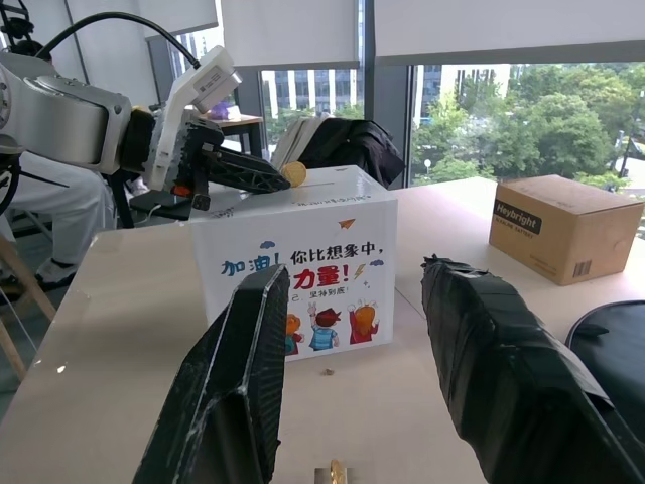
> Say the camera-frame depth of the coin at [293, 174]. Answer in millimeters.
351
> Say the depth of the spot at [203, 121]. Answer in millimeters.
300
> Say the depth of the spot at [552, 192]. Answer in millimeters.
475
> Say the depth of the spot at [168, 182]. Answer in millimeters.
295
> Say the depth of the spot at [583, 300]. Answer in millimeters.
420
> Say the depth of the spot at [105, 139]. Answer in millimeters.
291
